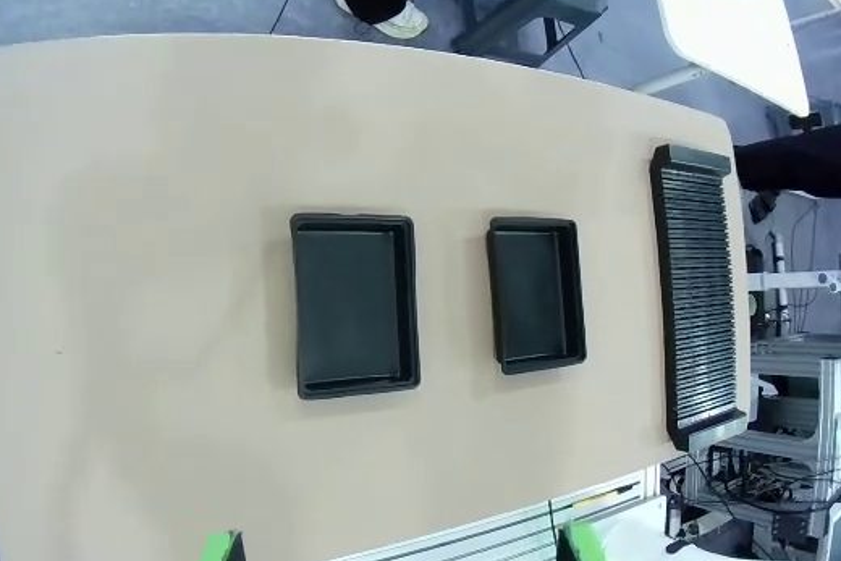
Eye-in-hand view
From the viewpoint of this photo, the black tray at 353,261 is 63.0 centimeters away.
The black tray at 353,261 measures 12.8 centimeters across.
In the real world, the longest dimension of the black tray at 353,261 is about 18.9 centimeters.
